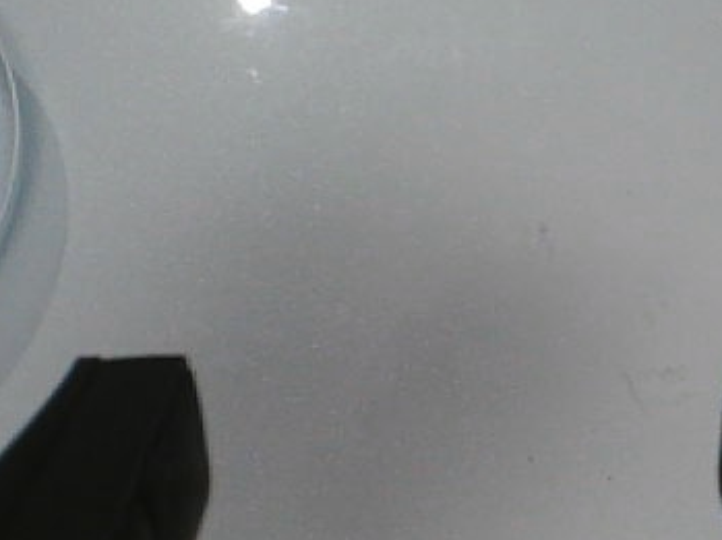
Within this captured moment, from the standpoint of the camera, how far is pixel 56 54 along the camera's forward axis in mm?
389

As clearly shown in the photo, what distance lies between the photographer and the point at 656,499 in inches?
12.70

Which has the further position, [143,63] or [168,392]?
[143,63]

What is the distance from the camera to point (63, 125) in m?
0.381

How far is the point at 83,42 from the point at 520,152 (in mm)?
170

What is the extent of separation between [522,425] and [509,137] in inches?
3.92

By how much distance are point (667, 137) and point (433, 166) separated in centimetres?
8.3

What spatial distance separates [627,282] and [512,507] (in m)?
0.082

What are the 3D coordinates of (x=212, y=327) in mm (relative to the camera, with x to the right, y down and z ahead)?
(-50, 19, 355)

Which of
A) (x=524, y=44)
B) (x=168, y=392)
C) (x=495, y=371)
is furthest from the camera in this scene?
(x=524, y=44)

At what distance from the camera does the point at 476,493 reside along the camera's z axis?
330 mm

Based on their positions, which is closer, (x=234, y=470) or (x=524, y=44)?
(x=234, y=470)

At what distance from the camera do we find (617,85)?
0.357 metres

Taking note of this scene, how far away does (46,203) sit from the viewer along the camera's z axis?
0.374m

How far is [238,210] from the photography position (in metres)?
0.364

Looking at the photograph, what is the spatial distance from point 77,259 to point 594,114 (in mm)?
189

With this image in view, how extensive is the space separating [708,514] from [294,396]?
5.35 inches

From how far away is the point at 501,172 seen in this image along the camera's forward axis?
1.163 ft

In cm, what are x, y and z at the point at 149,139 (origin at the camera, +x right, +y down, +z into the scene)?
(-7.7, -4.8, 37.5)

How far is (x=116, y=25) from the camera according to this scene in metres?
0.389

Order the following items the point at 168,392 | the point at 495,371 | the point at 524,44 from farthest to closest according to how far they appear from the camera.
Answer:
the point at 524,44, the point at 495,371, the point at 168,392

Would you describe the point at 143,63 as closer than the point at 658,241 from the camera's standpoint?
No

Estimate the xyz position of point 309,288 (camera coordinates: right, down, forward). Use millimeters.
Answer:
(-18, 6, 353)
